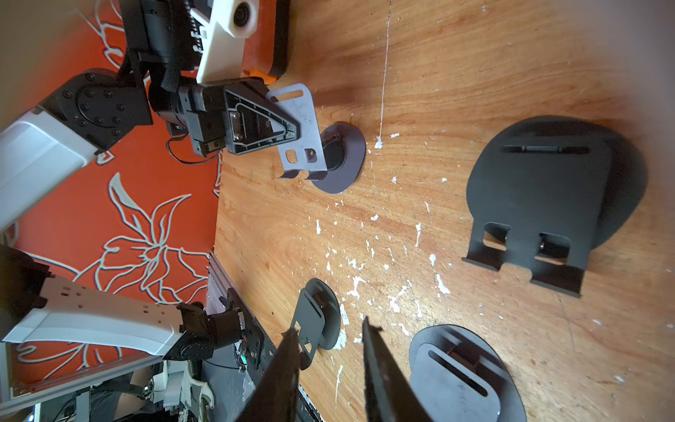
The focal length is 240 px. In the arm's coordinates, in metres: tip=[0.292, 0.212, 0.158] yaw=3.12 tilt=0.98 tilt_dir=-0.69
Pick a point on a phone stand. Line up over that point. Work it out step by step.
Phone stand: pixel (342, 160)
Where the gripper would land: (469, 285)
Error right in the picture ≈ -0.137 m
Error up in the picture ≈ 0.119 m
Picture right, in the arm's axes = (cos(yaw), sin(yaw)) = (cos(3.12), sin(3.12)) = (-1.000, 0.022)
Picture up, in the arm's axes = (-sin(yaw), cos(yaw)) = (-0.022, -1.000)
Move = error right · picture right + error up · picture up = -0.137 · (-1.000, 0.022) + 0.119 · (-0.022, -1.000) = (0.134, -0.122) m
Goal = tip + move = (0.292, 0.212) + (0.134, -0.122) = (0.426, 0.090) m
Distance to move = √(0.134² + (-0.122)²) = 0.181 m
Lined up before the move (within 0.02 m)? 0.181 ≥ 0.02, so no
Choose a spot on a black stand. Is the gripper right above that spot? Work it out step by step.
Black stand: pixel (548, 190)
Where the gripper would land: (469, 285)
Error right in the picture ≈ 0.052 m
Error up in the picture ≈ 0.065 m
Picture right, in the arm's axes = (cos(yaw), sin(yaw)) = (cos(3.12), sin(3.12)) = (-1.000, 0.022)
Picture up, in the arm's axes = (-sin(yaw), cos(yaw)) = (-0.022, -1.000)
Move = error right · picture right + error up · picture up = 0.052 · (-1.000, 0.022) + 0.065 · (-0.022, -1.000) = (-0.053, -0.064) m
Goal = tip + move = (0.292, 0.212) + (-0.053, -0.064) = (0.239, 0.148) m
Distance to move = √((-0.053)² + (-0.064)²) = 0.083 m
Lined up (within 0.02 m)? 0.083 ≥ 0.02, so no
